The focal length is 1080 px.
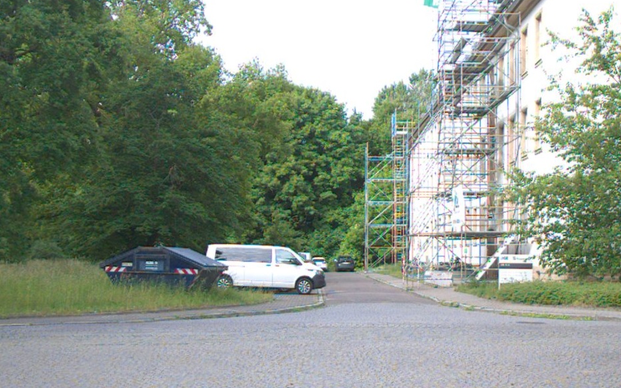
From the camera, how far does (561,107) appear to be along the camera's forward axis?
117ft

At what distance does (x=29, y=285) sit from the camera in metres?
29.1

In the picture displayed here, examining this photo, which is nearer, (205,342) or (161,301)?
(205,342)

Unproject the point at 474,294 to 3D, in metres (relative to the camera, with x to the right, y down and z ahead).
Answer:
(6.15, 3.61, 40.18)

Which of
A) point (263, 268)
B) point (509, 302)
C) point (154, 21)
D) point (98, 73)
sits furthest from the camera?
point (154, 21)

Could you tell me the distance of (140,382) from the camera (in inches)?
505

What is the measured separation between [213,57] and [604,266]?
4446 cm

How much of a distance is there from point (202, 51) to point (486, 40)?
2923 centimetres

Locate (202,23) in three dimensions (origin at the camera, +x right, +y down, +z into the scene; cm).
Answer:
(-736, -1108, 7491)

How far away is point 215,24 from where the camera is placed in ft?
246

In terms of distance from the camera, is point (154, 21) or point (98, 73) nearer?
point (98, 73)

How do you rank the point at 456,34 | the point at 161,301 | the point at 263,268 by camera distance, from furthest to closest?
the point at 456,34, the point at 263,268, the point at 161,301

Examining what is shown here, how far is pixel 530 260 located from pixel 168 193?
83.0 feet

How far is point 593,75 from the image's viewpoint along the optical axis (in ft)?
130

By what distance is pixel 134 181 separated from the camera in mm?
60669

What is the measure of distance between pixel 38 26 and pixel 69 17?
865 cm

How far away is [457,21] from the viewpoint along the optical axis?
53033 millimetres

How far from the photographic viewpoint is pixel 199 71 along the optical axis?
7216 centimetres

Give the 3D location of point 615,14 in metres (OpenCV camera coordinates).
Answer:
(11.28, -6.35, 39.69)

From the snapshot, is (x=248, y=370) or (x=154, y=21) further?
(x=154, y=21)

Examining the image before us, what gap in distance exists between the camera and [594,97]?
130ft

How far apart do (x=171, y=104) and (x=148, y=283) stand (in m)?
30.1

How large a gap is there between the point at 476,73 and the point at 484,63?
2.76 metres
